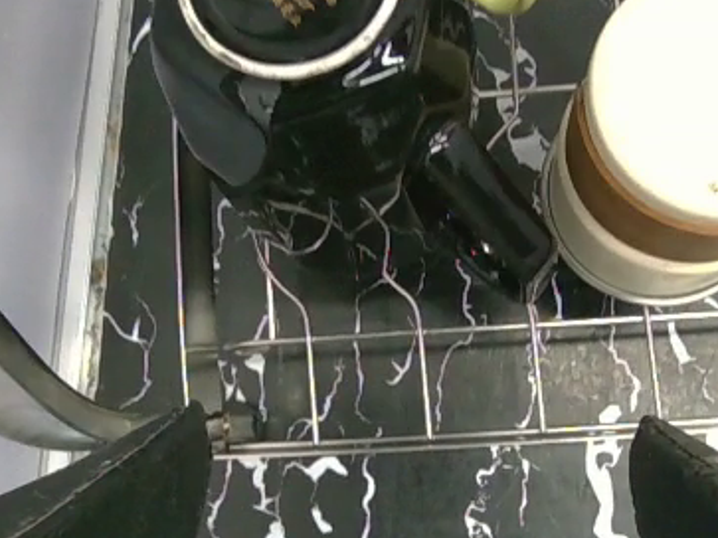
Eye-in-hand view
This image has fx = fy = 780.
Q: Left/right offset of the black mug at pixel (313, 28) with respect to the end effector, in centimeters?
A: left: 2.1
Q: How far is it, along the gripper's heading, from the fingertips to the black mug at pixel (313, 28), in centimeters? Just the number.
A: 6.7
